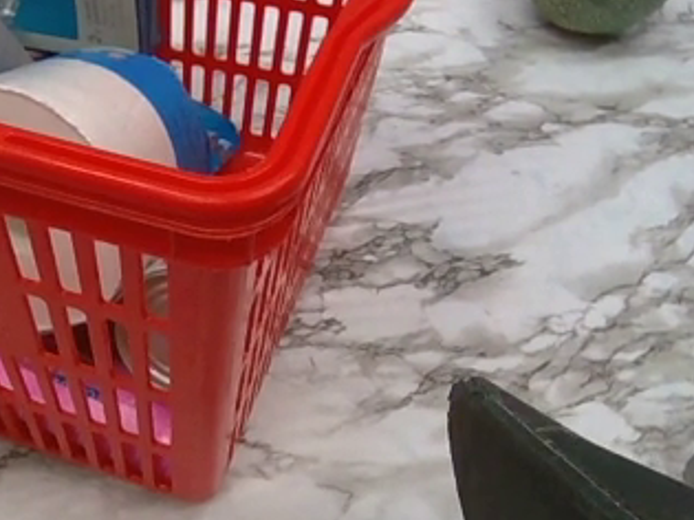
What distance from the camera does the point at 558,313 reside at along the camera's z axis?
20.31 inches

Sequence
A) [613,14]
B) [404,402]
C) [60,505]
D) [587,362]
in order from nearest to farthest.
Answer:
1. [60,505]
2. [404,402]
3. [587,362]
4. [613,14]

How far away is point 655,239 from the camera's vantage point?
567mm

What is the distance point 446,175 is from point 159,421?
12.14 inches

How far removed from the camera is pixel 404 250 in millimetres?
539

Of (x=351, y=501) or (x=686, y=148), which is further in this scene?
(x=686, y=148)

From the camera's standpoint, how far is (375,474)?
0.433 m

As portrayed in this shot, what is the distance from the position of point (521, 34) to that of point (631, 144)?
0.142m

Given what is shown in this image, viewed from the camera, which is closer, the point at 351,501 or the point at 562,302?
the point at 351,501

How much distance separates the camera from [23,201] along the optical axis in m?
0.224

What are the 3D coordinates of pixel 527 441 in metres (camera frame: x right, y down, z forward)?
(0.023, 0.023, 0.113)

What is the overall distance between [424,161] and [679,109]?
204 millimetres

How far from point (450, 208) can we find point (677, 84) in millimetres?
234

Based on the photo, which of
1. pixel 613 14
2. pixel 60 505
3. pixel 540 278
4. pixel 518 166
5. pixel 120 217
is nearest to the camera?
pixel 120 217

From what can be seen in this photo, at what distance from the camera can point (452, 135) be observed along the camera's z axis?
0.618m

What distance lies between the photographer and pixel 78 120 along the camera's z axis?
0.338 m

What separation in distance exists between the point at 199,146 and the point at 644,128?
36.0 cm

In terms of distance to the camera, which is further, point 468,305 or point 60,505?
point 468,305

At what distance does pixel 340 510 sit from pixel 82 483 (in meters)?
0.127

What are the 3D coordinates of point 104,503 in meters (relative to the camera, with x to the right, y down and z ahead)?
(-0.118, 0.118, 0.405)

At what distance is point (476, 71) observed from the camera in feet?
2.205

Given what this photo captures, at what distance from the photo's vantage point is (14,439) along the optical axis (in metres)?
0.408

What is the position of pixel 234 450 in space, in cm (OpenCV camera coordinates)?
(-5.7, 9.7, 43.2)
